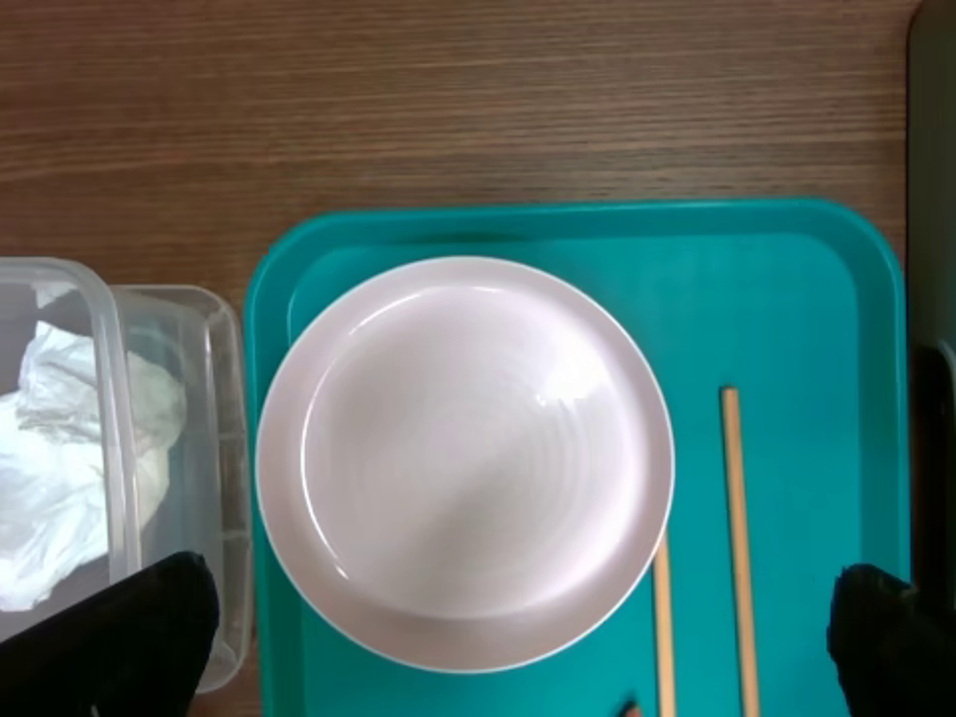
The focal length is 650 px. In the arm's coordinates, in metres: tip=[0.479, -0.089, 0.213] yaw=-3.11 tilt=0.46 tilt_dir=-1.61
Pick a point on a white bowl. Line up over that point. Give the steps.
White bowl: pixel (469, 445)
Going straight down, the gripper lands at: (507, 431)
Error right in the image ≈ -0.018 m
Error up in the image ≈ -0.007 m
Image right, in the arm's axes = (cos(yaw), sin(yaw)) = (cos(-3.11), sin(-3.11)) = (-1.000, -0.032)
Image up, in the arm's axes = (-sin(yaw), cos(yaw)) = (0.032, -1.000)
Move = error right × image right + error up × image up = -0.018 × (-1.000, -0.032) + (-0.007) × (0.032, -1.000) = (0.018, 0.008) m
Target = tip + move = (0.479, -0.089) + (0.018, 0.008) = (0.497, -0.081) m
Distance to move = √(0.018² + 0.008²) = 0.01970 m
Already lined up (within 0.02 m)? 0.01970 < 0.02, so yes
